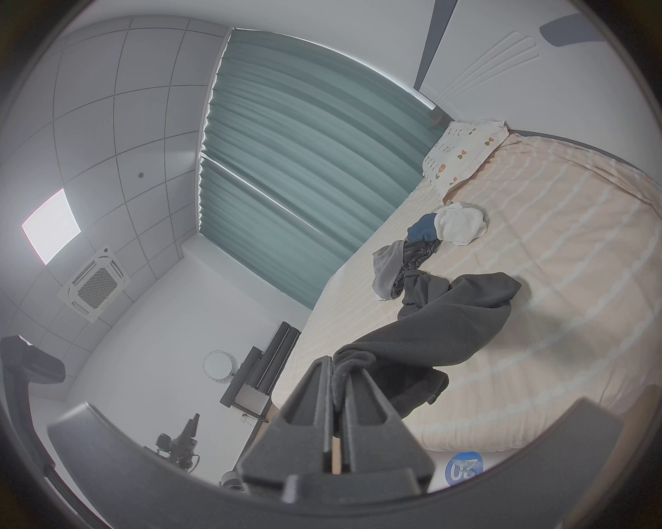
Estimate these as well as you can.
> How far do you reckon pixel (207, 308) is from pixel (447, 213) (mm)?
3485
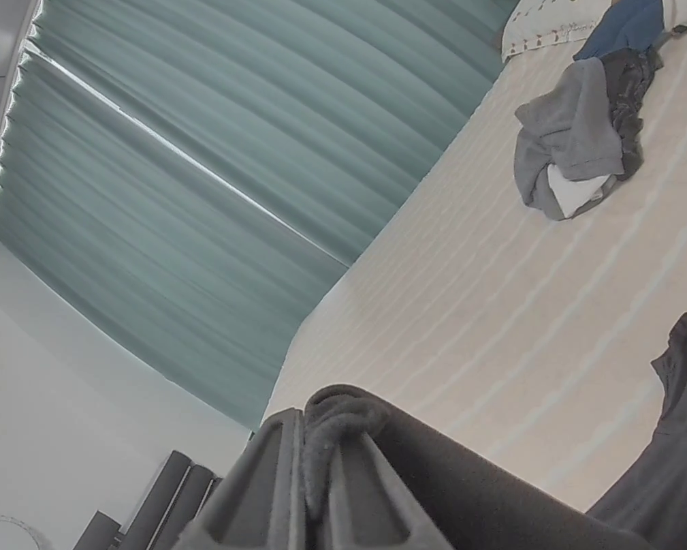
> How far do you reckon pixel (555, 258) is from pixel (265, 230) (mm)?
1602
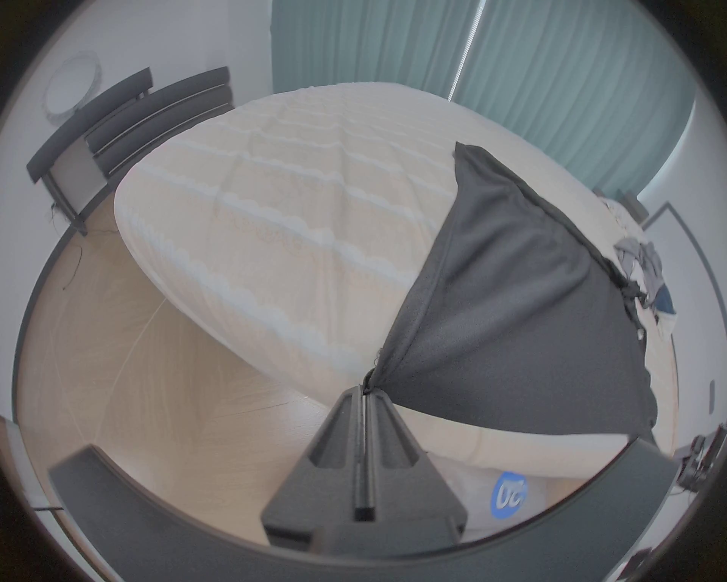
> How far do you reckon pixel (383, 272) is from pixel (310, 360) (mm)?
84
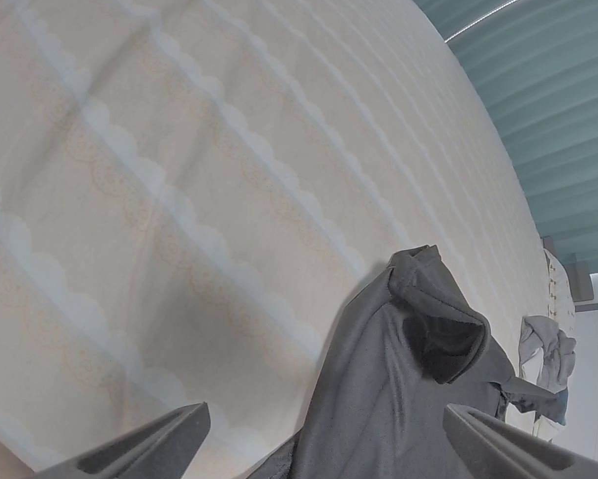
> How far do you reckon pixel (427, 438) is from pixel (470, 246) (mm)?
285
